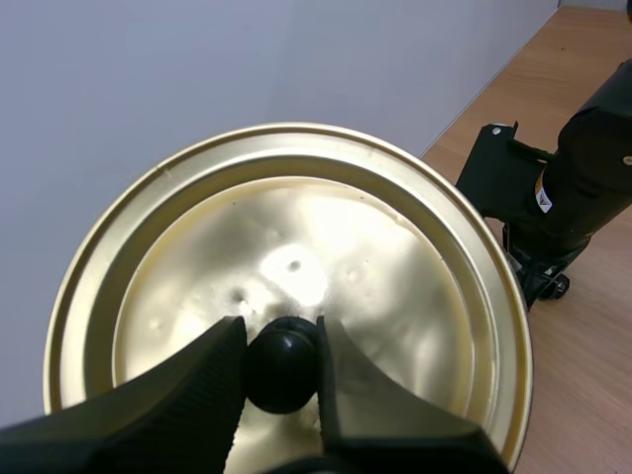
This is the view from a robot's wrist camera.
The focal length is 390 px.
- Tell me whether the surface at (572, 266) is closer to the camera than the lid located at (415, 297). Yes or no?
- no
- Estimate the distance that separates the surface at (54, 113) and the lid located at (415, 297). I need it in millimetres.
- ~235mm
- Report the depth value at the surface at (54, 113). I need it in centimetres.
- ~23.2cm
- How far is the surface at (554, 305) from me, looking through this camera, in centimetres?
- ~41.6cm
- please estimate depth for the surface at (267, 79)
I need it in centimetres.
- ~32.5cm
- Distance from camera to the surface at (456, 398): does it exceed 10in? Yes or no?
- no
